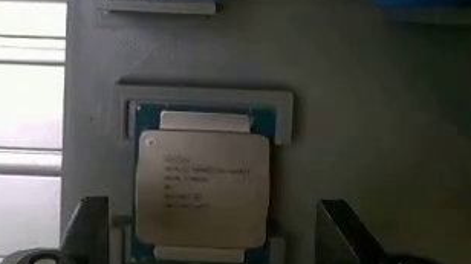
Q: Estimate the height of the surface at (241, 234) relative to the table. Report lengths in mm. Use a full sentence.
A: The surface at (241, 234) is 16 mm above the table.
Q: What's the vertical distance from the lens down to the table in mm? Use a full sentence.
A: The lens's height over the table is 206 mm.
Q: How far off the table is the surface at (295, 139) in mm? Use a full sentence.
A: Relative to the table, the height of the surface at (295, 139) is 0 mm.
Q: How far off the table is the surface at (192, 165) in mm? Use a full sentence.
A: The surface at (192, 165) is 16 mm above the table.
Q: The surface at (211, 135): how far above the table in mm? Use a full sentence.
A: Measured up from the table, the surface at (211, 135) is at 15 mm.
